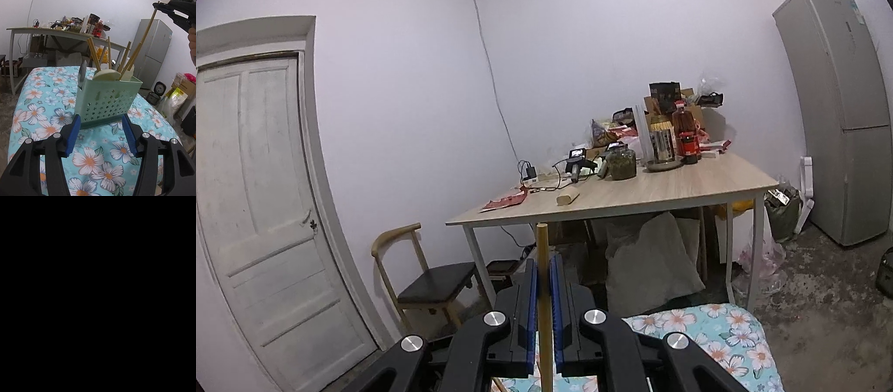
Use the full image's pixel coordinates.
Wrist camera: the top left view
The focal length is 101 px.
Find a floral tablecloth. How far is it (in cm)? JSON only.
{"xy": [42, 111], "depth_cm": 24.0}
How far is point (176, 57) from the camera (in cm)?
170.6
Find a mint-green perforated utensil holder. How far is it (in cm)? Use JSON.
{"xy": [107, 100], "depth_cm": 24.7}
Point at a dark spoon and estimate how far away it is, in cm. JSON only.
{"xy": [82, 74], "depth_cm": 21.4}
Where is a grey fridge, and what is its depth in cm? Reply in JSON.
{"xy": [154, 53], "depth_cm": 180.2}
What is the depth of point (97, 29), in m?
1.132
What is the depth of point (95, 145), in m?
0.212
